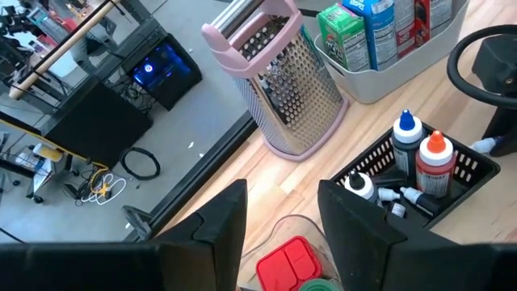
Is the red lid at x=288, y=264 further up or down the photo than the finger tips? down
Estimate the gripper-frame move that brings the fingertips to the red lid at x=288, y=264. 0.019 m to the right / 0.151 m down / 0.117 m forward
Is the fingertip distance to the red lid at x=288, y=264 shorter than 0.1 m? nope
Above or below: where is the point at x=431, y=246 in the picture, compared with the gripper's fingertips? below
